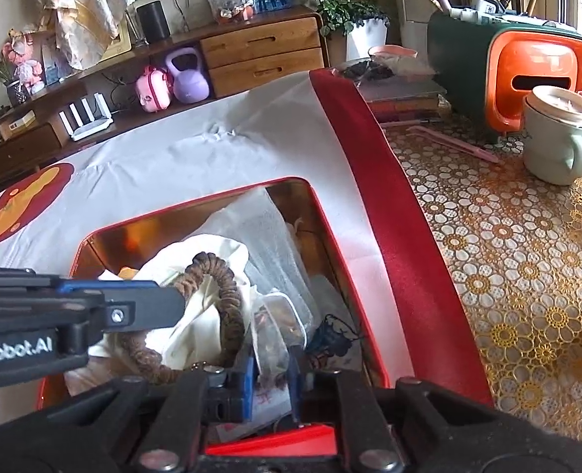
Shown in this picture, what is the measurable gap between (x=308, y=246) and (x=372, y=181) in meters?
0.10

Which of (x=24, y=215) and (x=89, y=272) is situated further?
(x=24, y=215)

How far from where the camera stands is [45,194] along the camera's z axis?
1.532ft

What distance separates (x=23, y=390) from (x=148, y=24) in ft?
5.65

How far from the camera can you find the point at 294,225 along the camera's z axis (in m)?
0.27

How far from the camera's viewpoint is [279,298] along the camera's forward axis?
166 mm

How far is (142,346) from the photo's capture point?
0.485 feet

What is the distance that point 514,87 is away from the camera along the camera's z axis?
0.32m

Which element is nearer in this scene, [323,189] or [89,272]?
[89,272]

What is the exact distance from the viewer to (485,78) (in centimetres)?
30.5

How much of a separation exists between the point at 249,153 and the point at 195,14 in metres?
1.55

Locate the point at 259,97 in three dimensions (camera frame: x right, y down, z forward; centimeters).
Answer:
(-4.3, -19.5, 49.4)

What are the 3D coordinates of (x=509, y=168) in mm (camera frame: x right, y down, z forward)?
(224, -74, 330)

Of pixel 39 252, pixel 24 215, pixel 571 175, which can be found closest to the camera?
pixel 571 175

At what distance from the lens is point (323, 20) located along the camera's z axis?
1.33m

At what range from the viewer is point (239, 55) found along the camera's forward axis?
1392 mm

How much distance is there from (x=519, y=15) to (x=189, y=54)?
1.41 meters

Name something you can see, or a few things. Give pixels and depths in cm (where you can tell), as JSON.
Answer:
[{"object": "red tin", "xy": [331, 246], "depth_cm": 20.4}, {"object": "clear plastic pouch", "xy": [274, 326]}, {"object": "hair tie", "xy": [224, 306]}]
